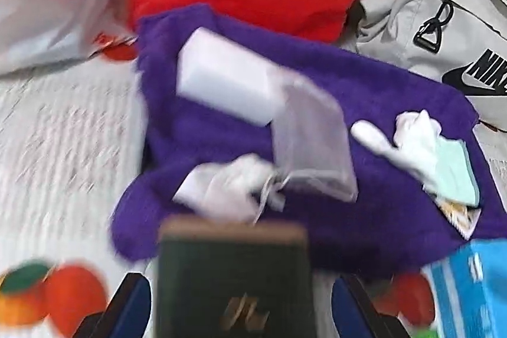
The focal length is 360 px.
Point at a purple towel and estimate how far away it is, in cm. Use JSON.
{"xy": [360, 82], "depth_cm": 35.9}
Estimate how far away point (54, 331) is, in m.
0.185
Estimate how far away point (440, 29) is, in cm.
32.8
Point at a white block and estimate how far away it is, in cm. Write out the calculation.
Pixel: (225, 77)
Edge pixels: (179, 56), (282, 96)
Apparent size = sqrt((282 - 179)^2 + (96 - 56)^2) = 110 px
Actual size ≈ 8.5 cm
Distance = focal length * actual size / apparent size = 360 * 8.5 / 110 = 27.8 cm
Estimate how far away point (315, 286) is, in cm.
24.2
